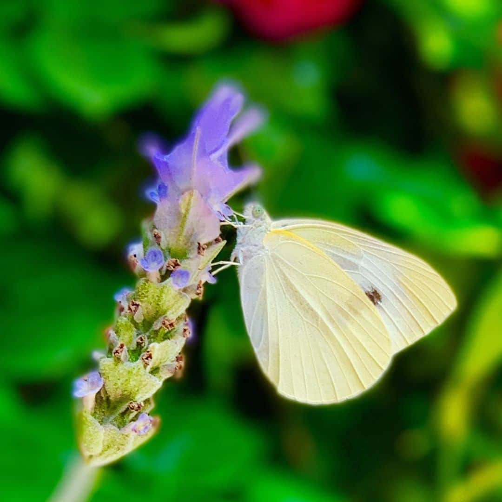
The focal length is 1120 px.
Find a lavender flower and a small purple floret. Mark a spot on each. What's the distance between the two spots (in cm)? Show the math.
Lavender flower: at (157, 290), depth ≈ 13.2 cm
Small purple floret: at (88, 385), depth ≈ 13.1 cm
Difference across the image ≈ 1.4 cm
Depth difference = 13.2 - 13.1 = 0.1 cm
Total distance = √(difference across the image² + depth difference²) = √(1.4² + 0.1²) = 1.4 cm
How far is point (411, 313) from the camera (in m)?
0.183
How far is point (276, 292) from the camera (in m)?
0.178
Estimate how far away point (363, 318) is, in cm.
18.2
